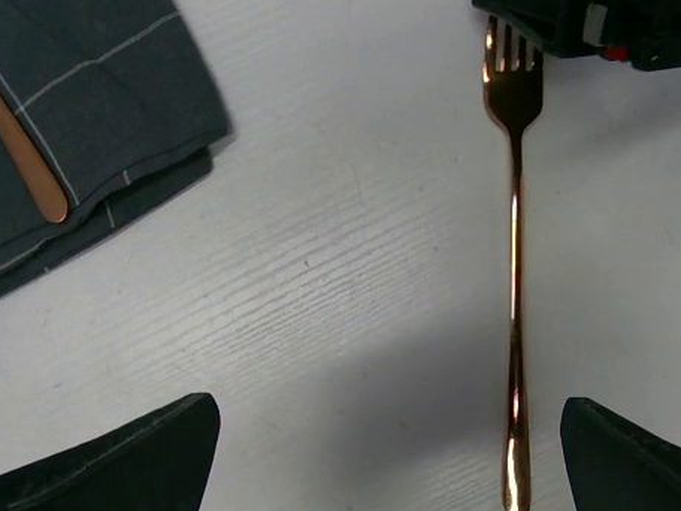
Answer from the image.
Question: distance gripper fingertips→the handle near (8,124)? Answer in millimeters.
Answer: about 187 mm

